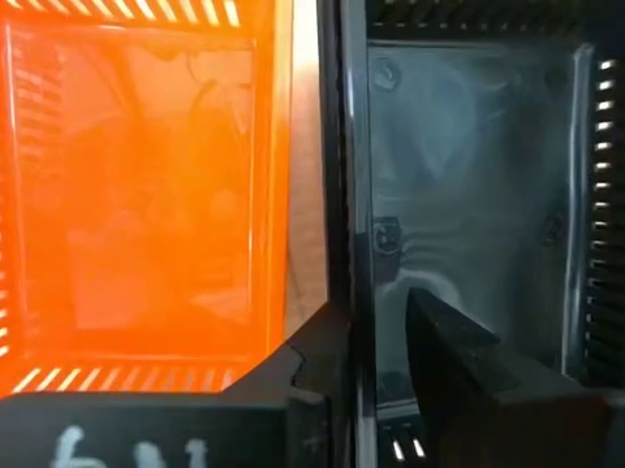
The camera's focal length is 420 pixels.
<question>How far back from the lens is pixel x=527, y=53?
[A] 15.9 centimetres
[B] 9.5 centimetres
[C] 5.7 centimetres</question>
<answer>A</answer>
<question>How far back from the lens is the orange basket at pixel x=126, y=195?
[A] 27.3 centimetres
[B] 16.5 centimetres</question>
<answer>B</answer>
<question>How far back from the lens is pixel x=164, y=177?
[A] 16.4 centimetres
[B] 57.5 centimetres
[C] 30.8 centimetres
[D] 8.8 centimetres</question>
<answer>A</answer>
<question>How far back from the lens is pixel x=193, y=73?
[A] 26.2 centimetres
[B] 15.9 centimetres</question>
<answer>B</answer>
